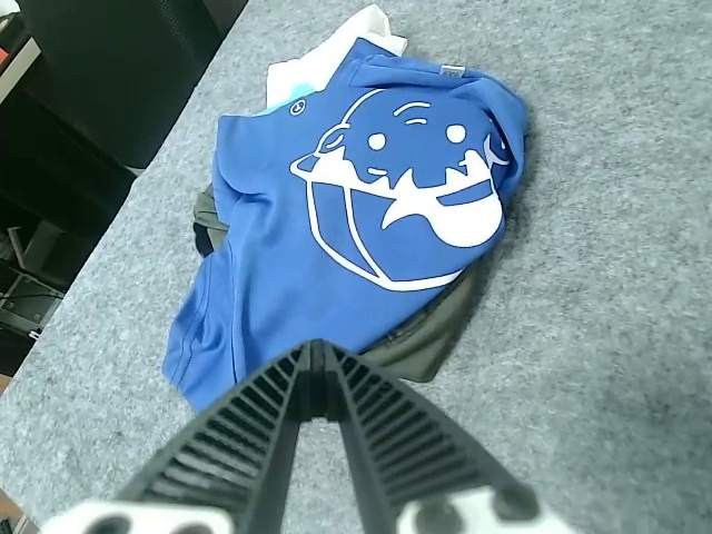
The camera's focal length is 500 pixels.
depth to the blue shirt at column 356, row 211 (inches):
10.4
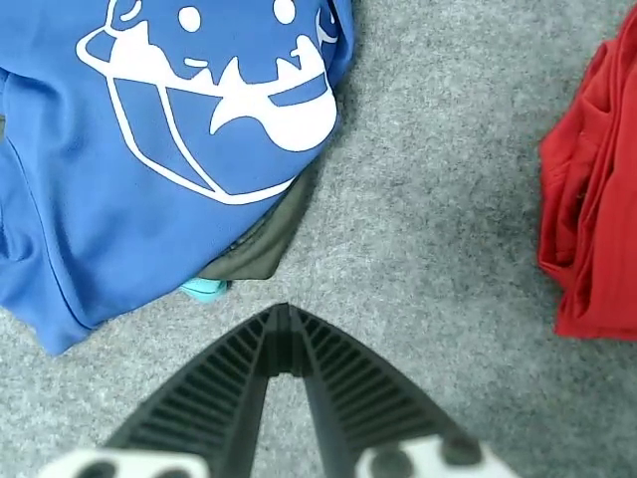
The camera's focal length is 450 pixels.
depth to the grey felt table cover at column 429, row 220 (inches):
9.6
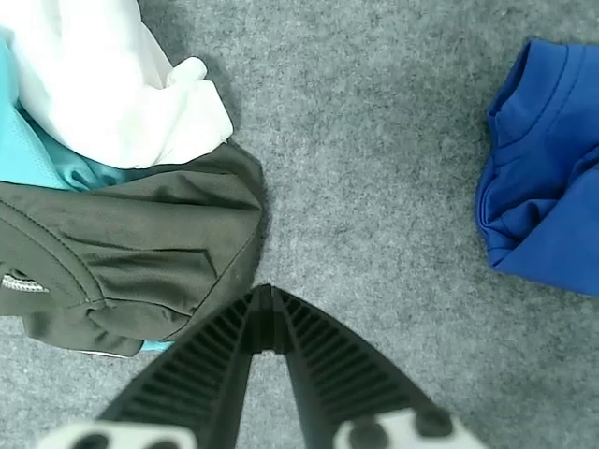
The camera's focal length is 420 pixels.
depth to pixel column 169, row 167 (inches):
8.7
